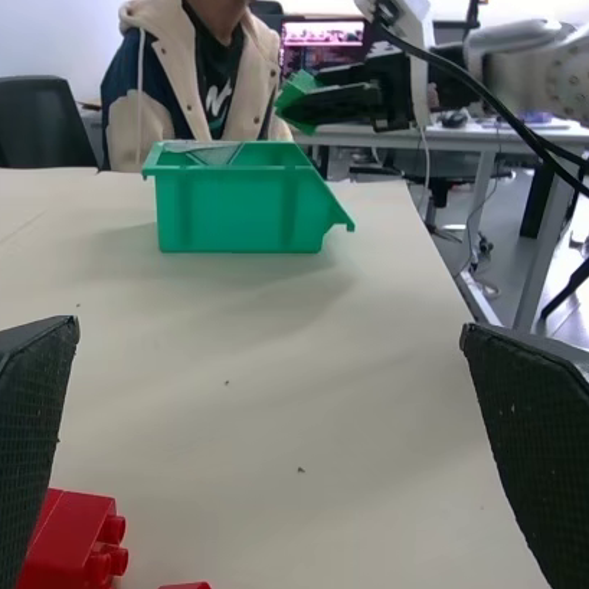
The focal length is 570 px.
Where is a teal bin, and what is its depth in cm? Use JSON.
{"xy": [226, 195], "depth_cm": 46.9}
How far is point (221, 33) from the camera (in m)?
0.98
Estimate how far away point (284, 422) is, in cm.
28.9
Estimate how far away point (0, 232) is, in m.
0.56
